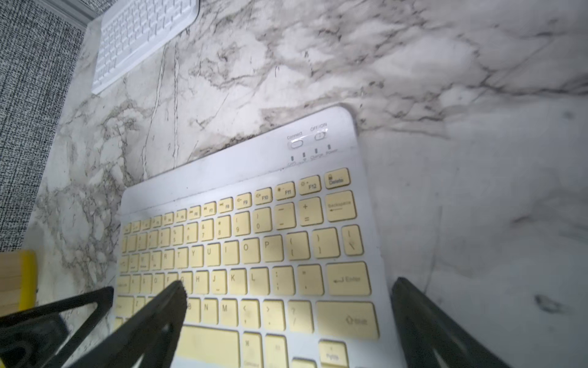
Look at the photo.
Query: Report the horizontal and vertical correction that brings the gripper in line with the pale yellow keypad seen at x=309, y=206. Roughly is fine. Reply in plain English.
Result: 0.01 metres right and 0.02 metres up, then it's aligned.
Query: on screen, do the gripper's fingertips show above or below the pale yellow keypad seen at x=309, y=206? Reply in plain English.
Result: In the image, the gripper's fingertips are below the pale yellow keypad seen at x=309, y=206.
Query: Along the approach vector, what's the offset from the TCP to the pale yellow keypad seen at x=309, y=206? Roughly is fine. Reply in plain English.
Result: Approximately 0.04 metres.
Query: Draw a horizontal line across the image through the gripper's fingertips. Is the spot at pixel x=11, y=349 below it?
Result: Yes.
